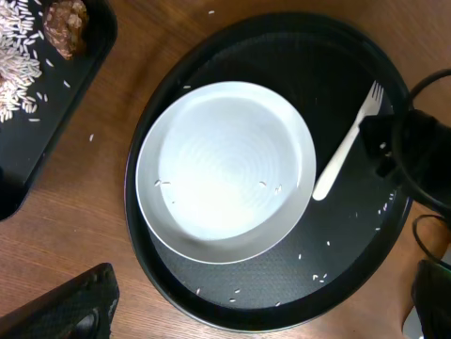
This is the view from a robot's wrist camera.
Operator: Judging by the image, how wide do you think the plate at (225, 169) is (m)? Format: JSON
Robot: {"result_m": 0.187}
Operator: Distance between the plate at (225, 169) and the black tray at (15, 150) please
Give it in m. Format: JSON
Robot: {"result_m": 0.179}
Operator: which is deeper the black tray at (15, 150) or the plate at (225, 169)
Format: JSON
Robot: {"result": "plate"}
